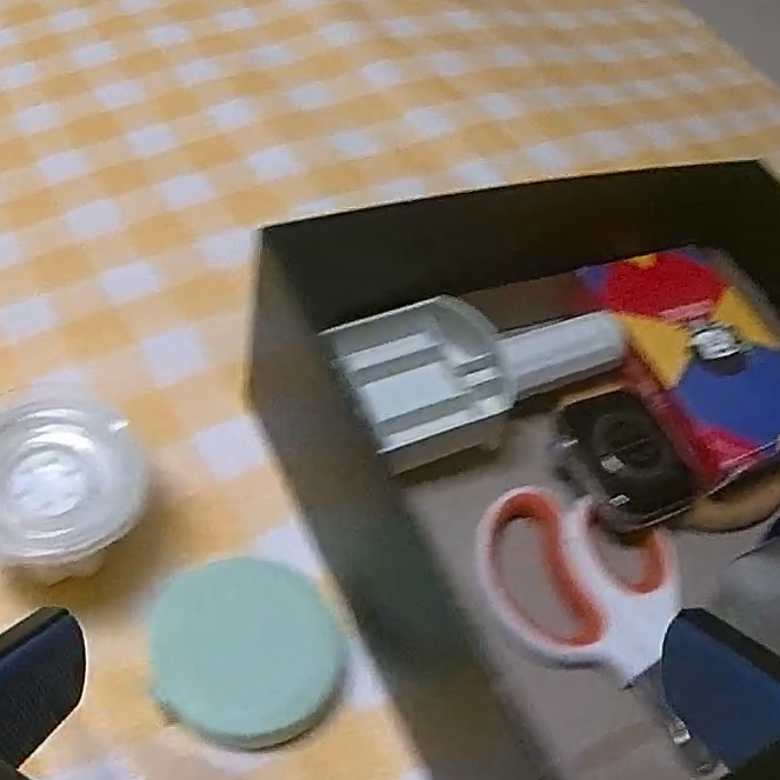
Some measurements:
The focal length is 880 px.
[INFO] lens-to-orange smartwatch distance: Orange smartwatch not visible
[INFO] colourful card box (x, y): column 715, row 365
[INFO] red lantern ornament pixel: No red lantern ornament in this image
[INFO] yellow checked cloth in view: Yes
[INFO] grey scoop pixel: column 435, row 375
